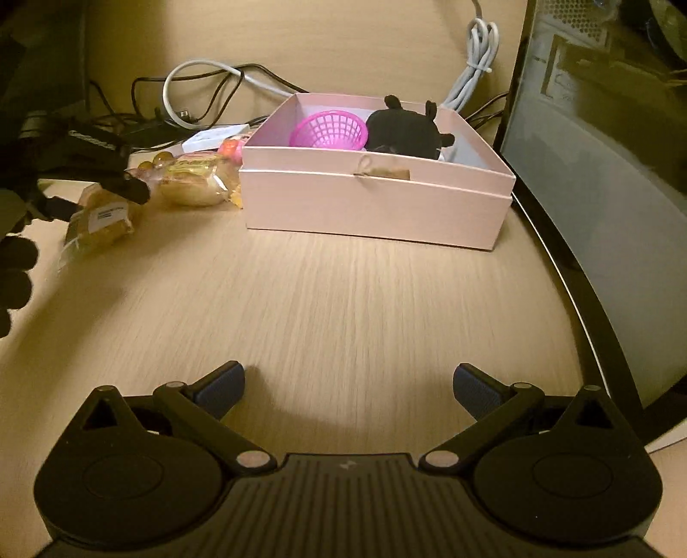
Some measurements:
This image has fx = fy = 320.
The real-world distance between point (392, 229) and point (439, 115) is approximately 21 cm.
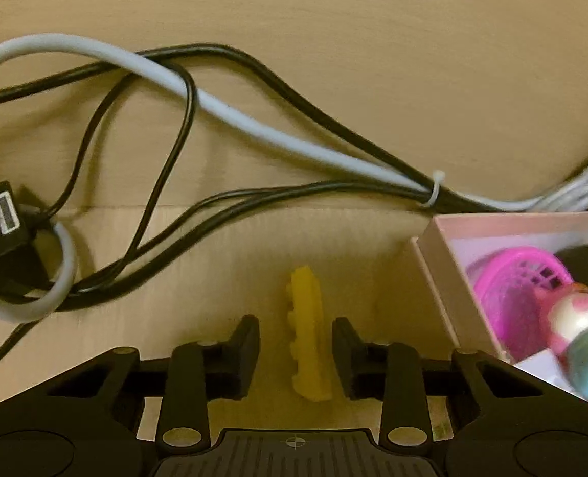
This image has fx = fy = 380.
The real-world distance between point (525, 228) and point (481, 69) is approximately 8 cm.
